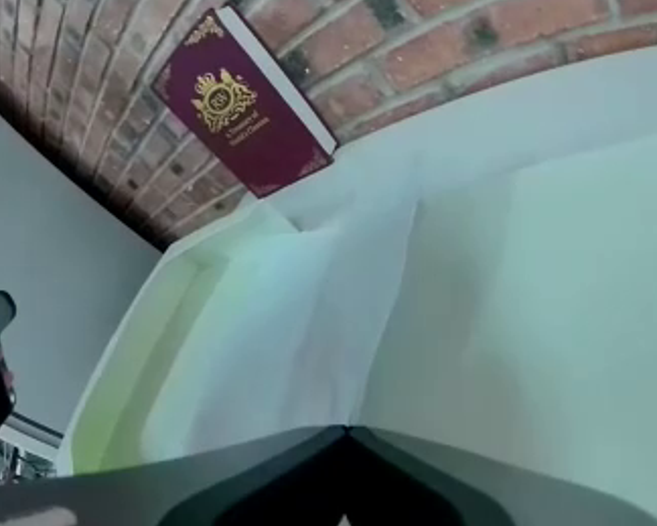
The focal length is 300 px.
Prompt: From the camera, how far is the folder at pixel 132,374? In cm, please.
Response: 34.0

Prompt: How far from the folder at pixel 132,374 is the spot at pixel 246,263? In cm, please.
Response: 20.9

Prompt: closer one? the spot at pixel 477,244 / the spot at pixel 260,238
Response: spot at pixel 477,244

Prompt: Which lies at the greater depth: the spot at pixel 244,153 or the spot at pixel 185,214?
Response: spot at pixel 185,214

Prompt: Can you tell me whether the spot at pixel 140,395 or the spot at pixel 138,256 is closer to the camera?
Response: spot at pixel 140,395

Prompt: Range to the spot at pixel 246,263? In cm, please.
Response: 34.0

